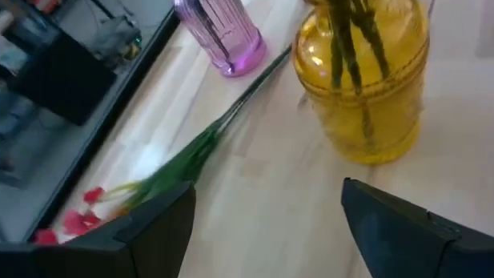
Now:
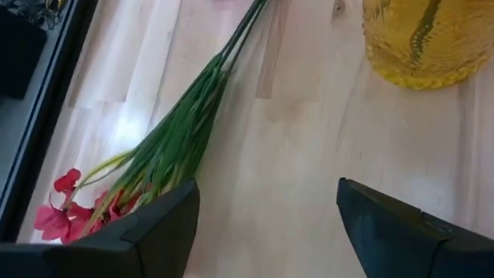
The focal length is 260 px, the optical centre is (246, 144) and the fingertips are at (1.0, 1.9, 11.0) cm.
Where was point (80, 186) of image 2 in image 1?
[101, 200]
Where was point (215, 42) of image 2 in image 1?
[218, 110]
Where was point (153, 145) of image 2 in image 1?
[155, 179]
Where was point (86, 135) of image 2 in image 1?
[116, 164]
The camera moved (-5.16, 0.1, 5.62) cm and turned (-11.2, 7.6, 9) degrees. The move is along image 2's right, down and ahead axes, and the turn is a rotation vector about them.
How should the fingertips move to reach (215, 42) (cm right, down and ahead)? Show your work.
Same point in image 1: (218, 110)
Lens distortion: small
Without the rotation = (218, 110) rotated by (11.2, -7.6, -9) degrees = (171, 63)
Parallax in x = 171 - 215 = -44 px
Pixels from centre = 171 - 246 = -75 px
Depth = (focal length * move right - pixels from centre * move ahead) / parallax = (260 * (-5.16) - (-75) * 5.62) / (-44) = (-1341.6 - (-421.5)) / (-44) = -920.1 / (-44) = 20.9 cm
Right of the camera = (x - centre x) * depth / focal length = (215 - 246) * 20.9 / 260 = -2.5 cm
Down from the camera = (y - centre y) * depth / focal length = (42 - 144) * 20.9 / 260 = -8.2 cm
Offset = (right, down, depth) - fingertips = (-2.5, -8.2, 20.9) - (1.0, 1.9, 11.0) = (-3.5, -10.1, 9.9) cm
Would closing now pinch that exact spot? no
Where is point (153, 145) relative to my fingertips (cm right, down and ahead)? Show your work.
Same point in image 1: (155, 179)
Lens distortion: small
Without the rotation = (155, 179) rotated by (11.2, -7.6, -9) degrees = (119, 146)
Parallax in x = 119 - 153 = -34 px
Pixels from centre = 119 - 246 = -127 px
Depth = (focal length * move right - pixels from centre * move ahead) / parallax = (260 * (-5.16) - (-127) * 5.62) / (-34) = (-1341.6 - (-713.74)) / (-34) = -627.86 / (-34) = 18.5 cm
Right of the camera = (x - centre x) * depth / focal length = (153 - 246) * 18.5 / 260 = -6.6 cm
Down from the camera = (y - centre y) * depth / focal length = (145 - 144) * 18.5 / 260 = 0.1 cm
Offset = (right, down, depth) - fingertips = (-6.6, 0.1, 18.5) - (1.0, 1.9, 11.0) = (-7.6, -1.8, 7.5) cm
Would closing now pinch that exact spot? no
